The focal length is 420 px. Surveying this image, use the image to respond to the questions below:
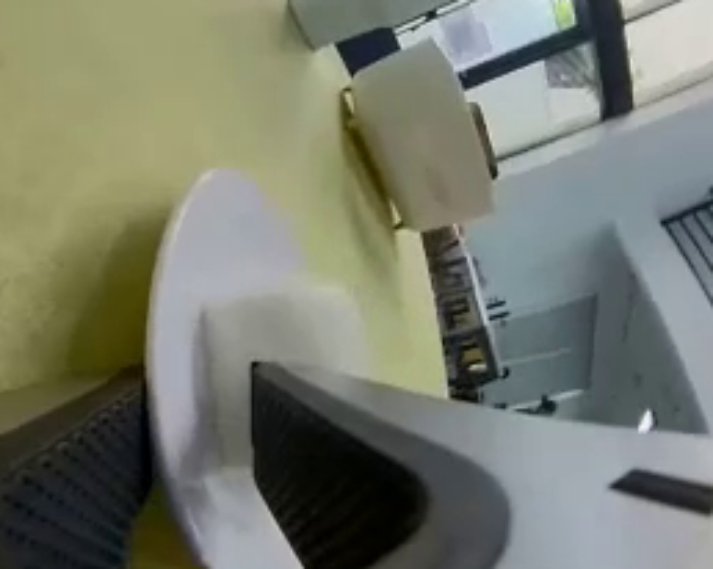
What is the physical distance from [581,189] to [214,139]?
4.771 meters

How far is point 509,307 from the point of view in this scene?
18.515 ft

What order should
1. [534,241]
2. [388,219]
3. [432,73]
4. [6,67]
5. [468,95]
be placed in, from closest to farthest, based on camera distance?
[6,67], [432,73], [388,219], [468,95], [534,241]

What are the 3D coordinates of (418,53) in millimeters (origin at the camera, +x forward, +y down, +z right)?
(447, -255, 85)

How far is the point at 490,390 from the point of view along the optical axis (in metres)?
6.661

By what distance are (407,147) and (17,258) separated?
43.3 cm

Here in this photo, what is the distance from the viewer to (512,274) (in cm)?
514.0

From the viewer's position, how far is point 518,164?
410.2 centimetres

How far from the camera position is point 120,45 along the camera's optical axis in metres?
0.124

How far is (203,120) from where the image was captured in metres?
0.175

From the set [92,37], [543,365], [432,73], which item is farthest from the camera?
[543,365]

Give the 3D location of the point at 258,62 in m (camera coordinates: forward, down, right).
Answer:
(0.260, -0.155, -0.062)

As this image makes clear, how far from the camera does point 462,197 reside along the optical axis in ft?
1.692

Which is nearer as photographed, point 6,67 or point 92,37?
point 6,67

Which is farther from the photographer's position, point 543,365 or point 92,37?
point 543,365

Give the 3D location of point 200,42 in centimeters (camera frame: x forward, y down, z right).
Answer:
(18.7, -12.9, -7.8)

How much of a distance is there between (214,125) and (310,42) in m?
0.298

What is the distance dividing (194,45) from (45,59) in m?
0.109

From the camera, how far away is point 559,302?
564.1 cm

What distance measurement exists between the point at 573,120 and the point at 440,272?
2014mm

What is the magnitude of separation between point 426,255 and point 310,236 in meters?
3.705

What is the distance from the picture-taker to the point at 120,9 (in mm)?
125

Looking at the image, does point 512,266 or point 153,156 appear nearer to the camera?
point 153,156
